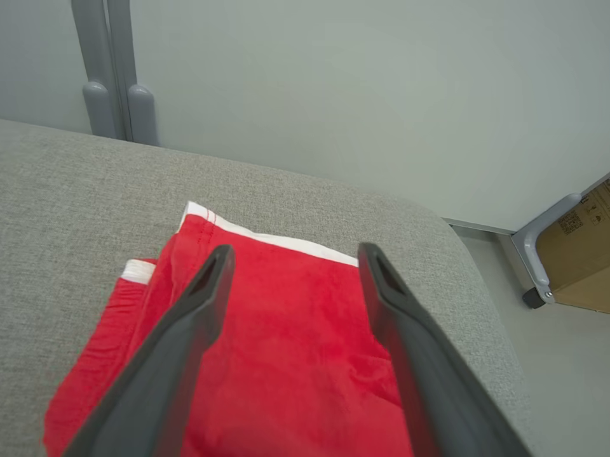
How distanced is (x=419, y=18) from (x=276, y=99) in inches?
8.80

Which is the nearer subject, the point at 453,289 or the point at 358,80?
the point at 453,289

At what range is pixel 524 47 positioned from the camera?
1.407 feet

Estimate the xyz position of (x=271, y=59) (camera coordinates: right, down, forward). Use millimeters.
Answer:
(-49, -246, 449)

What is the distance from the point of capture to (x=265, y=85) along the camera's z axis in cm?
48.1

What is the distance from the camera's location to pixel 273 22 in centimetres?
41.2

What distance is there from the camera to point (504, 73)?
46.4 cm

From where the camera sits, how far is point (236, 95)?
0.494 metres

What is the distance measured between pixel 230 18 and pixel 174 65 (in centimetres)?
11.2

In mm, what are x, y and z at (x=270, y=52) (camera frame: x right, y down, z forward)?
(-49, -253, 442)

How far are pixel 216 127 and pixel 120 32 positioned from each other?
191 millimetres

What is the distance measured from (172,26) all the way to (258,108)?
16.5 centimetres

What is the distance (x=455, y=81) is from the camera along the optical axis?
472mm

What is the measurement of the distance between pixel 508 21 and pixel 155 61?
47.9 centimetres

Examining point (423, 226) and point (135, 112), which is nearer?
point (423, 226)

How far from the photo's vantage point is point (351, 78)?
0.472 meters

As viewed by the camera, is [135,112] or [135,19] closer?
[135,19]

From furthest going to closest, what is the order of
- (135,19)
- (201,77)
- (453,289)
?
(201,77) → (135,19) → (453,289)

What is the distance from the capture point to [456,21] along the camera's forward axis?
398mm

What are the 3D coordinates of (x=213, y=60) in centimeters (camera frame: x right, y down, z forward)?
(-13.5, -24.8, 44.9)

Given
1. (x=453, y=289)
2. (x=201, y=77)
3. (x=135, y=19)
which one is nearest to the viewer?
(x=453, y=289)

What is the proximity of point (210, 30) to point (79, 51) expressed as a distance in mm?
192

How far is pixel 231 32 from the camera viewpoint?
42.0cm
